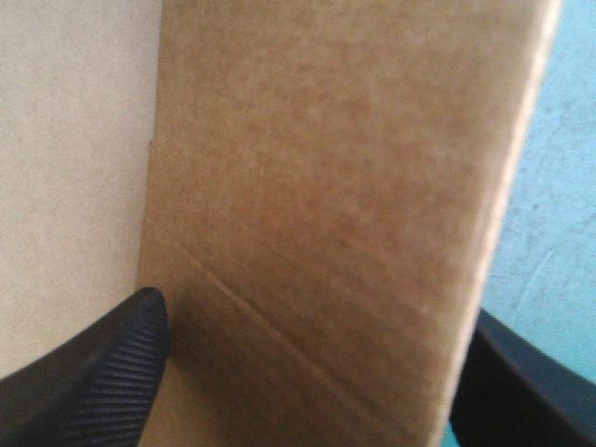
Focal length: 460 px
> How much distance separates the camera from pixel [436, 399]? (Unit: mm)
approx. 65 millimetres
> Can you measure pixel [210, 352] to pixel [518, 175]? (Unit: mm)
approx. 121 millimetres
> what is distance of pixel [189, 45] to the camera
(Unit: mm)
approx. 127 millimetres
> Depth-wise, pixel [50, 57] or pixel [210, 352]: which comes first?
pixel [210, 352]
